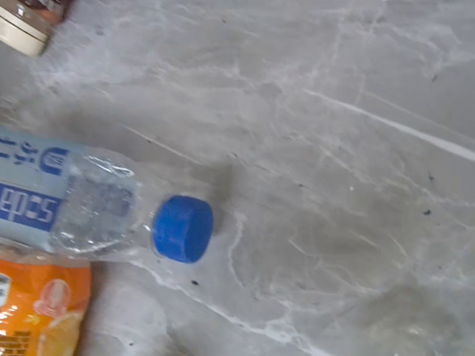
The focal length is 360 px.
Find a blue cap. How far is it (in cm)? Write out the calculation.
Location: (181, 226)
Edge pixels: (174, 259), (190, 197)
Size in pixels = sqrt((190 - 174)^2 + (259 - 197)^2) = 64 px
True size ≈ 3.1 cm
Depth = focal length * true size / size in pixels = 360 * 3.1 / 64 = 17.4 cm
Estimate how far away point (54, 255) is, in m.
0.185
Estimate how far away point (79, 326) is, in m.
0.208
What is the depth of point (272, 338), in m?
0.202
